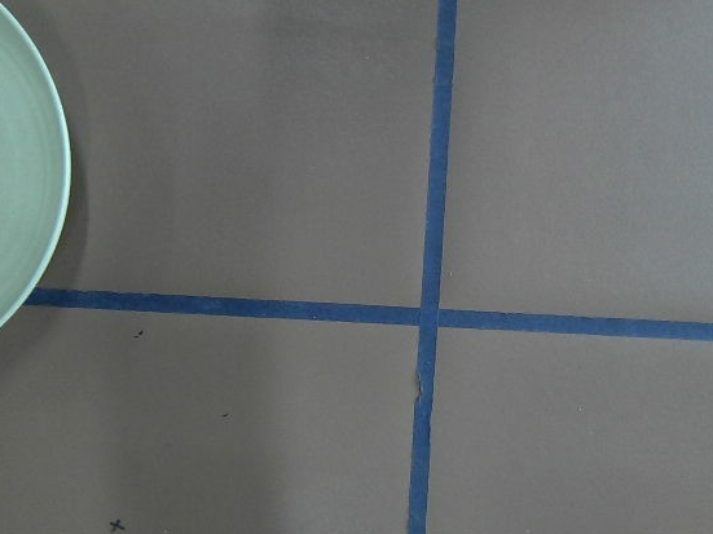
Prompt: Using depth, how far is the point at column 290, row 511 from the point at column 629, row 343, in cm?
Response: 21.2 centimetres

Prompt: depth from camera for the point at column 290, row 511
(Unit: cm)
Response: 32.9 centimetres

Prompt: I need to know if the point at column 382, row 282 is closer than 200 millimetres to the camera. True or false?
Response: False

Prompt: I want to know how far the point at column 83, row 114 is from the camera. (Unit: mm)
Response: 326 millimetres

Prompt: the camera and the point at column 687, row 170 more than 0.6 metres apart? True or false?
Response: False

